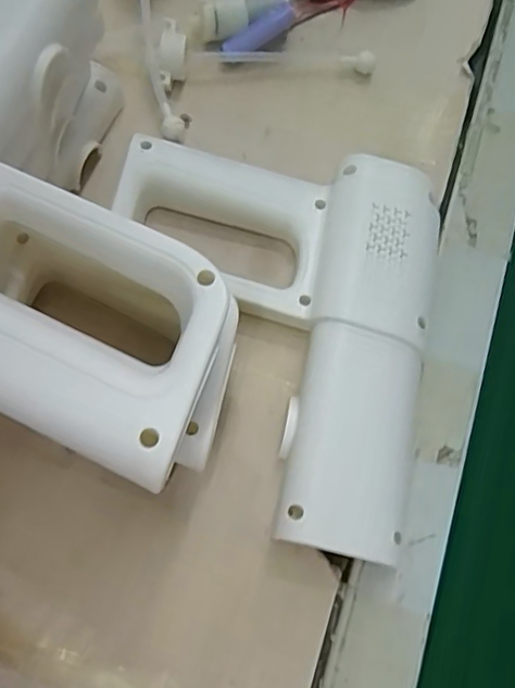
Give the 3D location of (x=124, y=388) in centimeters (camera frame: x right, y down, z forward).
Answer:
(-4.9, 1.6, 22.4)

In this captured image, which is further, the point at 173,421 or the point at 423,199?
the point at 423,199

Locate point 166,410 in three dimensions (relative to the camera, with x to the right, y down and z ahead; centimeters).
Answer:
(-3.3, 2.4, 22.6)

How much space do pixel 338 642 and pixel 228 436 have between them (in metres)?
0.107

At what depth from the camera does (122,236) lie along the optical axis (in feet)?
0.764

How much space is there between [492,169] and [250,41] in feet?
0.551

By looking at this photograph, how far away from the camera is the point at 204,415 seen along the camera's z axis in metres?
0.280

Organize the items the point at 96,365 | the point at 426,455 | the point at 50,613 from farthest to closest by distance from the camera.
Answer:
1. the point at 426,455
2. the point at 50,613
3. the point at 96,365

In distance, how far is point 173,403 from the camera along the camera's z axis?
226 mm

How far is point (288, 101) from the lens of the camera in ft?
1.241

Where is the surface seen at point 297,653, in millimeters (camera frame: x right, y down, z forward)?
(17, 140, 297)

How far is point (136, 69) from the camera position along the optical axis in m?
0.366

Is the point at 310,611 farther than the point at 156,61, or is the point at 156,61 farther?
the point at 156,61

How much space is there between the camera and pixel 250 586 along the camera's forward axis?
1.018 feet

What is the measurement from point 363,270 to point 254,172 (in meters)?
0.086

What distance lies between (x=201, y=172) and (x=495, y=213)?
0.560 feet

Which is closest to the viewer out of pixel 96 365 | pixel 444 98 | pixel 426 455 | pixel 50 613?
pixel 96 365

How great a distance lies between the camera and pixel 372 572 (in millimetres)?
309

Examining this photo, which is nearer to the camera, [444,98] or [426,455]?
[426,455]

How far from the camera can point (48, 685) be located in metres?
0.282

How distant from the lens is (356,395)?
0.327 m

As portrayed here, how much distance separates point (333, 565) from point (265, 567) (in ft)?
0.107

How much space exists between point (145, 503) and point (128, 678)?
76mm
